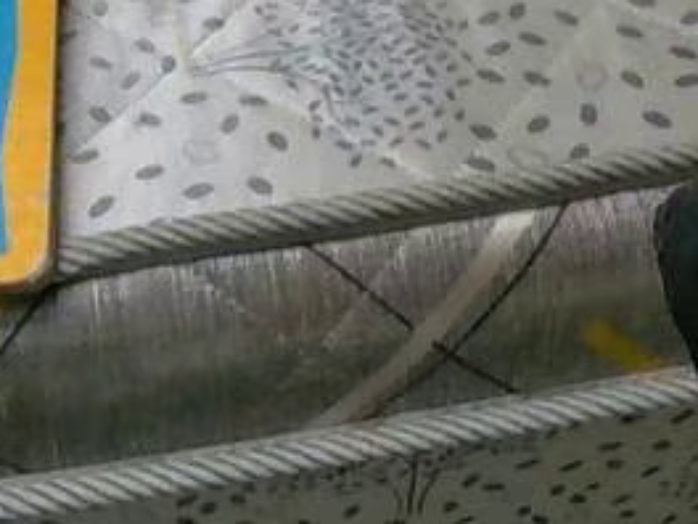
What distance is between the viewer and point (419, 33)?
0.346m

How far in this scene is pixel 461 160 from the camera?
316 mm

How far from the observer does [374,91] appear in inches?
12.98

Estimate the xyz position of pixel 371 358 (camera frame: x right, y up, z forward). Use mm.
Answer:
(6, -26, 309)

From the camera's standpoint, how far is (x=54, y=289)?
0.939 ft

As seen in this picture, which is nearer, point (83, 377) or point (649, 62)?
point (83, 377)

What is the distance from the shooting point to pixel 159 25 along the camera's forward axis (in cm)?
34.7

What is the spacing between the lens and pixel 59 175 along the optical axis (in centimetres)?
30.7

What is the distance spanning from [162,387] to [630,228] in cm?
13.7

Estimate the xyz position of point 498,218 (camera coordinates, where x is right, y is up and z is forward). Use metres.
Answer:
(0.041, 0.013, 0.306)

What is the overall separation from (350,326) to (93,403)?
0.073 meters

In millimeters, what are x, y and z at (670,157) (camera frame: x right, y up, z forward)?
(90, 30, 315)

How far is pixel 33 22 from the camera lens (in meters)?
0.316

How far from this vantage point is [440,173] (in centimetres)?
31.3

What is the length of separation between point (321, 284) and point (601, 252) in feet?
0.259

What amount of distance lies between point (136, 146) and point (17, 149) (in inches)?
1.43

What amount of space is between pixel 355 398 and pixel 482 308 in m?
0.044

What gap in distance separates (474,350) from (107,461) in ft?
0.357

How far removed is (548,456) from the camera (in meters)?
0.346
